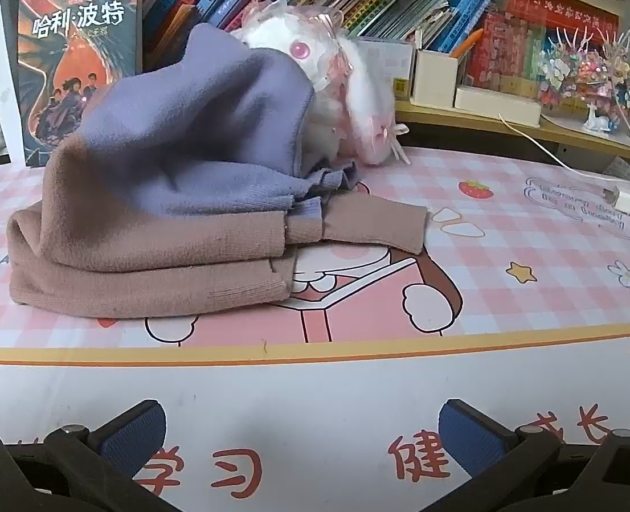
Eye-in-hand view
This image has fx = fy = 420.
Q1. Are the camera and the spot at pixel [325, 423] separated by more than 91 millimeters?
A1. yep

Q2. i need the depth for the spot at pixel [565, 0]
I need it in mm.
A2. 453 millimeters

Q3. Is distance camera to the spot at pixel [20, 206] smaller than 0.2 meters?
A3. nope

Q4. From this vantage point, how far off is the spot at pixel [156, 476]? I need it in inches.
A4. 6.4 inches

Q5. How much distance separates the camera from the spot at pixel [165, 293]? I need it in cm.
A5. 24.7 centimeters

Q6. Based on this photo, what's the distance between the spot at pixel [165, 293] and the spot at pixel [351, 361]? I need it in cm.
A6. 11.9 centimeters

